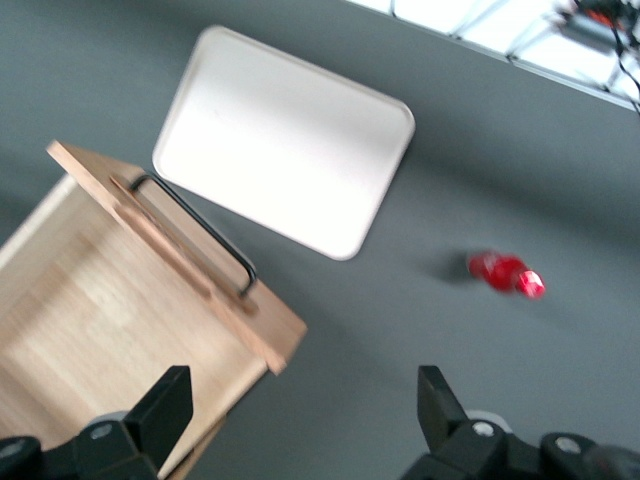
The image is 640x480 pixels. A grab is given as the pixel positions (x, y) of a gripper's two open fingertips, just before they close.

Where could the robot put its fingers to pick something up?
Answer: [[510, 298], [526, 260]]

